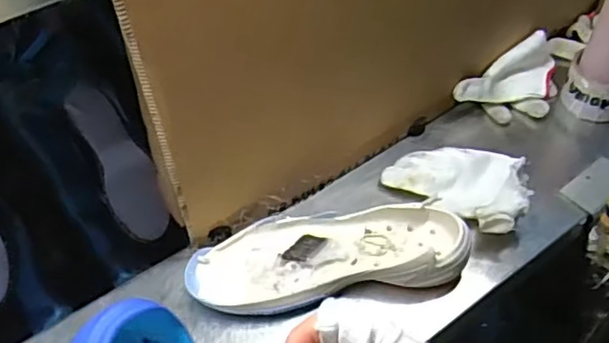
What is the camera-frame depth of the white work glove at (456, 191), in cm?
72.3
